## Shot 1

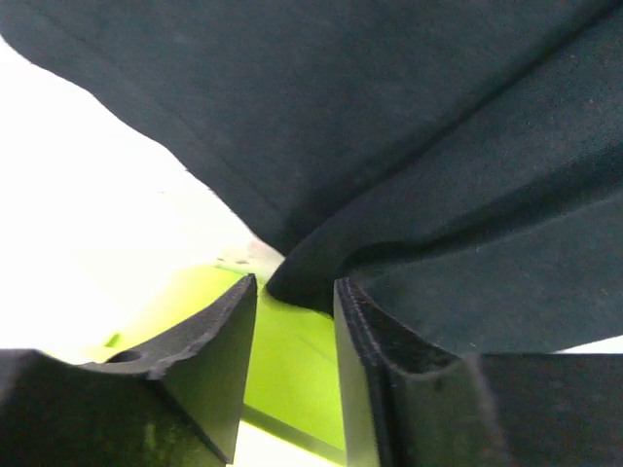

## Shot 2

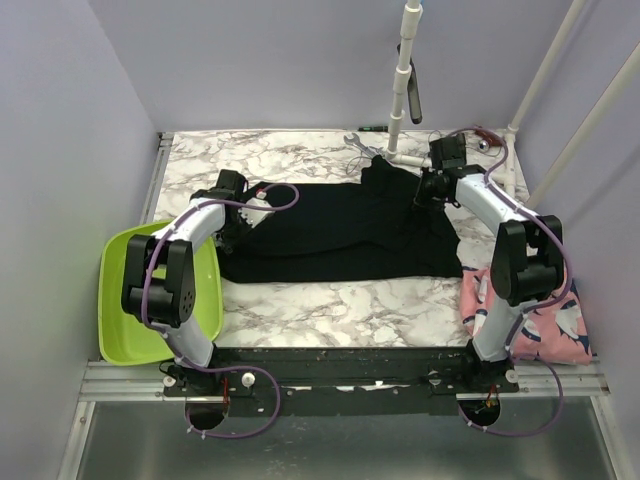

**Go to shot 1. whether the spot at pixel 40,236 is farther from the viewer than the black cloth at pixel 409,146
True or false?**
True.

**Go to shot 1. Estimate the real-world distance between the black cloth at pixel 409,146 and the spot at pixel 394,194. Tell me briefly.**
I'd say 19 millimeters.

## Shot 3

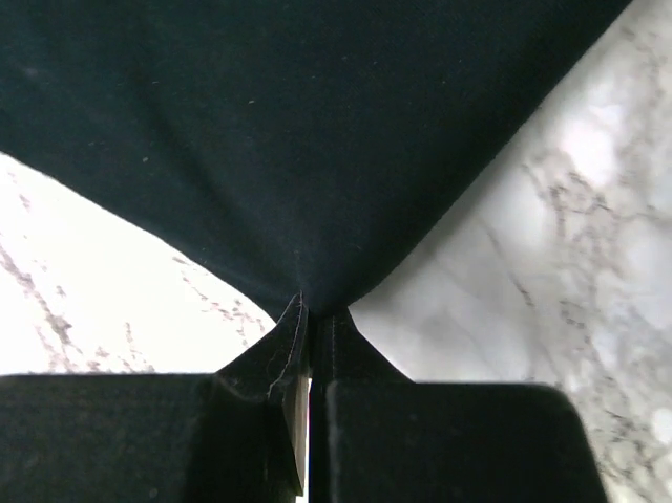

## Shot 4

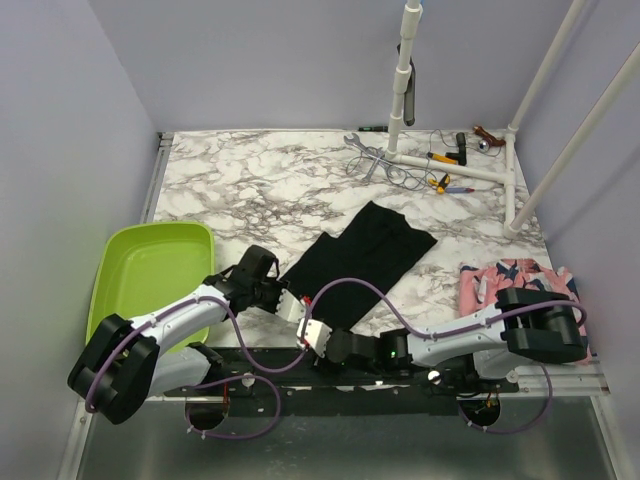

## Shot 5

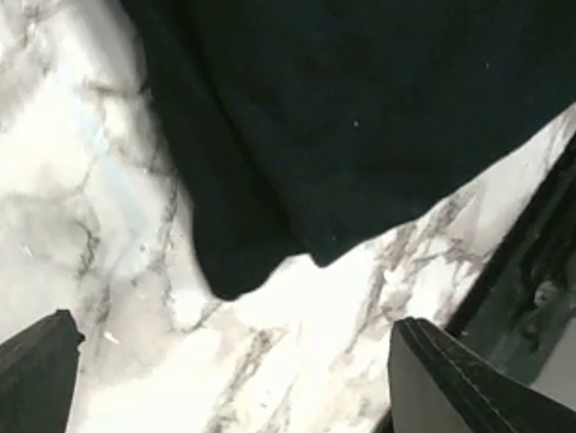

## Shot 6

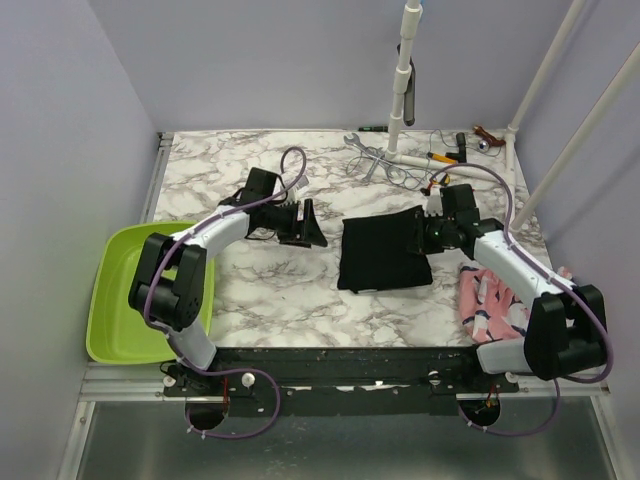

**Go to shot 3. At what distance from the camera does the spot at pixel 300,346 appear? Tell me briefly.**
About 96 millimeters.

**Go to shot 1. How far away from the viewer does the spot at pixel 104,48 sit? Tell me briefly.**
It's 140 millimeters away.

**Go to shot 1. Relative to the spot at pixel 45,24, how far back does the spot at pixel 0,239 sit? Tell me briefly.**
I'd say 107 millimeters.

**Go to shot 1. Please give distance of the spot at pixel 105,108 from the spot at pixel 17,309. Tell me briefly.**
Straight line: 242 millimeters.

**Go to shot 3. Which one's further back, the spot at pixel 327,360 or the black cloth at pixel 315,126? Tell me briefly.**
It would be the black cloth at pixel 315,126.

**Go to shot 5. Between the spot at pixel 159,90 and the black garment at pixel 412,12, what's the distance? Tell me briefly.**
My estimate is 88 millimeters.

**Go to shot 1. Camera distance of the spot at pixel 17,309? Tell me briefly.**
Looks like 307 millimeters.

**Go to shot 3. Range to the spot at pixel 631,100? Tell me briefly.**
Around 91 millimeters.

